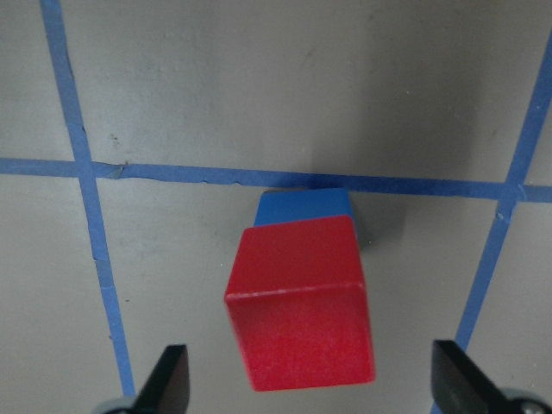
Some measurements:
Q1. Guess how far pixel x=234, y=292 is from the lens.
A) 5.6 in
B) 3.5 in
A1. A

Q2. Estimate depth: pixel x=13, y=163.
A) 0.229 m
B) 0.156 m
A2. A

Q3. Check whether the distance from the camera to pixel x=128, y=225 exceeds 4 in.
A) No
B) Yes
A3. B

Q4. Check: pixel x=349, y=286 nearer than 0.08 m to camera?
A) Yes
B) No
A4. B

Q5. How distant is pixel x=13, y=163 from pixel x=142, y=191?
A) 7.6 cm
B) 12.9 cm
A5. A

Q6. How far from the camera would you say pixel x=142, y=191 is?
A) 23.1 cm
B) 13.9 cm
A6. A

